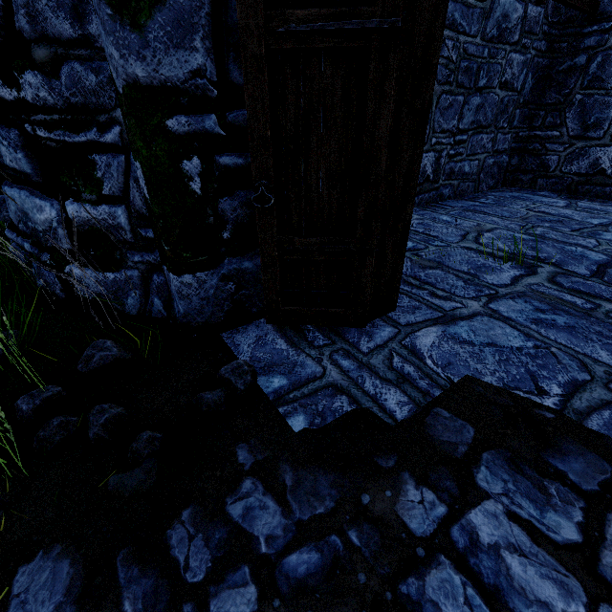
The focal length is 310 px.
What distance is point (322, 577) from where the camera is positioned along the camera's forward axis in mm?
1146

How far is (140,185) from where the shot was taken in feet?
7.22

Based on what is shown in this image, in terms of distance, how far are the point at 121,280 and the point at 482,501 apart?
2834mm

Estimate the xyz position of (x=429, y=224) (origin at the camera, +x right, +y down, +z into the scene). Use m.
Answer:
(1.97, -1.30, 4.87)

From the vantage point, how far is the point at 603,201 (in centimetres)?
604

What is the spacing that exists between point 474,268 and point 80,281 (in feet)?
12.9

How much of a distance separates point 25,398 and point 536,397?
306 cm

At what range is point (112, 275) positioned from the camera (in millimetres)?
2551

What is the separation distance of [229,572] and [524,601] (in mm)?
1065

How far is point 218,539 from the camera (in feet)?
4.11

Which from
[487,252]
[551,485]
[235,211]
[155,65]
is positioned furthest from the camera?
[487,252]

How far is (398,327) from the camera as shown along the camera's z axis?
2500 millimetres

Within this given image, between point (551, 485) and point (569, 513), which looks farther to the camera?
point (551, 485)

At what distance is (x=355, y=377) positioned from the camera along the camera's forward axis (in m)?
2.03

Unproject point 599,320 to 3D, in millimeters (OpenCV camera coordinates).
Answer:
(2447, 124, 2555)

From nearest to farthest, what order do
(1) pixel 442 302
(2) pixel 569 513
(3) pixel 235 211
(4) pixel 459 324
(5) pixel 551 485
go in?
(2) pixel 569 513 → (5) pixel 551 485 → (3) pixel 235 211 → (4) pixel 459 324 → (1) pixel 442 302

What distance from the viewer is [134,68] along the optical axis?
1518 millimetres

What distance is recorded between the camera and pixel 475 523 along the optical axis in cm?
129

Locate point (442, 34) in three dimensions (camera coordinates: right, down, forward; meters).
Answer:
(0.78, -1.54, 1.74)

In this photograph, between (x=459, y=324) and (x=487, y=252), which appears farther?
(x=487, y=252)

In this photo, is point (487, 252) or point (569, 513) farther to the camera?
point (487, 252)

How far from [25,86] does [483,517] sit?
11.9ft

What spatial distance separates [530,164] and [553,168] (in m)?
0.46
